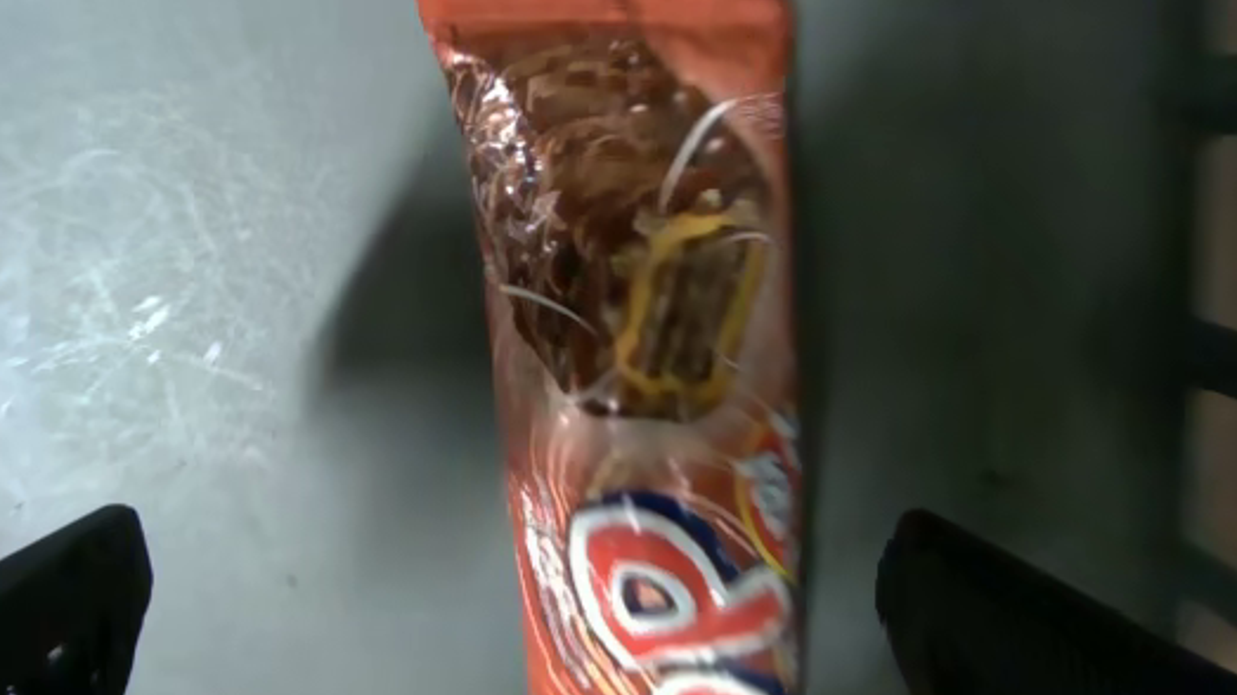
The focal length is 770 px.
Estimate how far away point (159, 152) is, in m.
0.11
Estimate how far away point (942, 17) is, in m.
0.11
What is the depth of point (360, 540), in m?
0.13
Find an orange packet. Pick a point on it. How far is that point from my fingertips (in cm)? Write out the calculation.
Where the fingertips would meet: pixel (501, 554), depth ~ 9.5 cm
Orange packet: pixel (611, 53), depth ~ 9.9 cm
Forward = object depth - fingertip depth = 9.9 - 9.5 = 0.4 cm
Right of the fingertips ~ 1.4 cm
Down from the fingertips ~ -6.3 cm
Distance = sqrt(forward**2 + right**2 + down**2) = sqrt(0.4**2 + 1.4**2 + (-6.3)**2) = 6.5 cm
